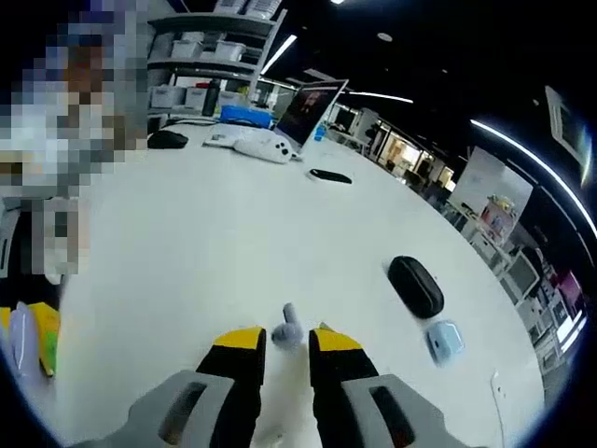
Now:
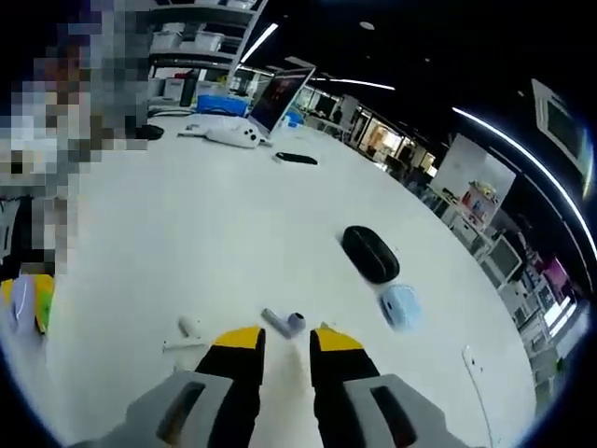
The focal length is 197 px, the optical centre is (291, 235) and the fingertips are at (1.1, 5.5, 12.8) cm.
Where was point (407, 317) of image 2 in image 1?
[451, 355]
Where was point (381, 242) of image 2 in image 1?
[427, 274]
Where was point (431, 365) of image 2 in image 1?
[465, 396]
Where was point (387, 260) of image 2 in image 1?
[434, 295]
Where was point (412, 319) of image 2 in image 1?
[455, 355]
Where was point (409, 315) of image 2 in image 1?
[454, 352]
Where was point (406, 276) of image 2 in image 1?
[445, 307]
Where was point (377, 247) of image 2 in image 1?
[425, 281]
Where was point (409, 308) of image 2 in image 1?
[453, 345]
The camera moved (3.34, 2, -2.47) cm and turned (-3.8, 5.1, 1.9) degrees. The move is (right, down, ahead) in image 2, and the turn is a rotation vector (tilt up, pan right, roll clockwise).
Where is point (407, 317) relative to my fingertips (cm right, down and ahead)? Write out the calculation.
Same point in image 1: (451, 355)
Lens distortion: too large to triangulate
Depth: about 16.7 cm
Right of the camera: about 12.1 cm
Down from the camera: about 8.6 cm
Offset = (right, down, depth) - fingertips = (12.1, 8.6, 16.7) - (1.1, 5.5, 12.8) = (11.0, 3.1, 3.9) cm
Would the fingertips close on that exact spot? no
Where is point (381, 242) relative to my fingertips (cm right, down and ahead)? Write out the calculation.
Same point in image 1: (427, 274)
Lens distortion: too large to triangulate
Depth: about 24.1 cm
Right of the camera: about 11.9 cm
Down from the camera: about 0.9 cm
Offset = (right, down, depth) - fingertips = (11.9, 0.9, 24.1) - (1.1, 5.5, 12.8) = (10.8, -4.6, 11.3) cm
Would the fingertips close on that exact spot? no
